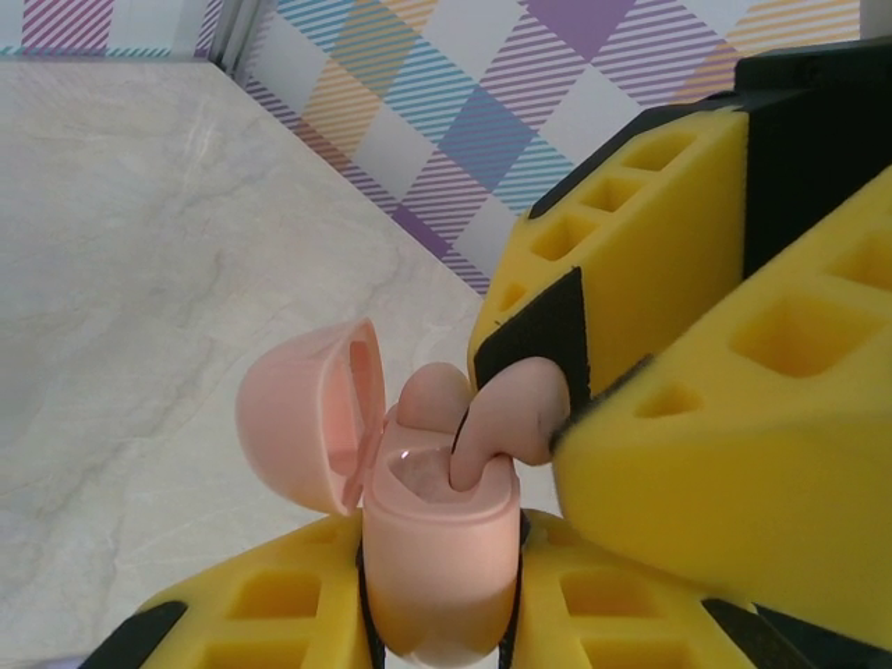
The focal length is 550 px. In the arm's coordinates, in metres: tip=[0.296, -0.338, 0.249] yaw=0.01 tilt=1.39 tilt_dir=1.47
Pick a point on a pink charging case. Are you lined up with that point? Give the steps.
Pink charging case: pixel (434, 551)
Spot straight below the gripper: (442, 543)
Error right in the picture ≈ -0.016 m
Error up in the picture ≈ -0.019 m
Picture right, in the arm's axes = (cos(yaw), sin(yaw)) = (cos(0.01), sin(0.01)) = (1.000, 0.010)
Picture up, in the arm's axes = (-sin(yaw), cos(yaw)) = (-0.010, 1.000)
Move = error right · picture right + error up · picture up = -0.016 · (1.000, 0.010) + (-0.019) · (-0.010, 1.000) = (-0.016, -0.019) m
Goal = tip + move = (0.296, -0.338) + (-0.016, -0.019) = (0.280, -0.357) m
Length of the move = √((-0.016)² + (-0.019)²) = 0.025 m
Lined up (within 0.02 m)? 0.025 ≥ 0.02, so no
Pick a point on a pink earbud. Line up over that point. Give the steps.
Pink earbud: pixel (509, 413)
Spot straight below the gripper: (442, 543)
Error right in the picture ≈ -0.010 m, ignoring height (the point only appears right of the landing spot because of the viewpoint)
Error up in the picture ≈ -0.001 m
Picture right, in the arm's axes = (cos(yaw), sin(yaw)) = (cos(0.01), sin(0.01)) = (1.000, 0.010)
Picture up, in the arm's axes = (-sin(yaw), cos(yaw)) = (-0.010, 1.000)
Move = error right · picture right + error up · picture up = -0.010 · (1.000, 0.010) + (-0.001) · (-0.010, 1.000) = (-0.010, -0.001) m
Goal = tip + move = (0.296, -0.338) + (-0.010, -0.001) = (0.286, -0.339) m
Length of the move = √((-0.010)² + (-0.001)²) = 0.010 m
Lined up already (within 0.02 m)? 0.010 < 0.02, so yes
